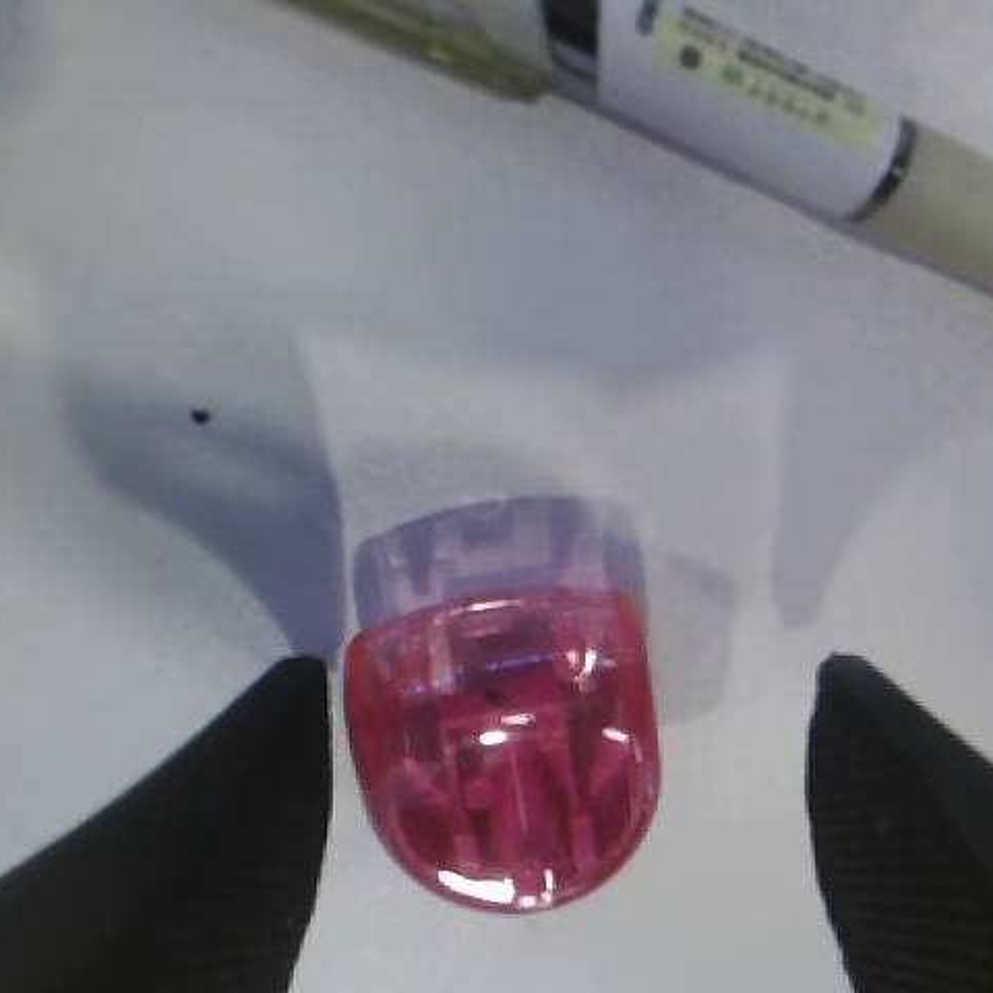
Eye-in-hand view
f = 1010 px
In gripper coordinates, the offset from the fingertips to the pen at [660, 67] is one centimetre to the right, seven centimetres up and zero centimetres forward.
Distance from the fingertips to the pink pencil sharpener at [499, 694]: one centimetre.
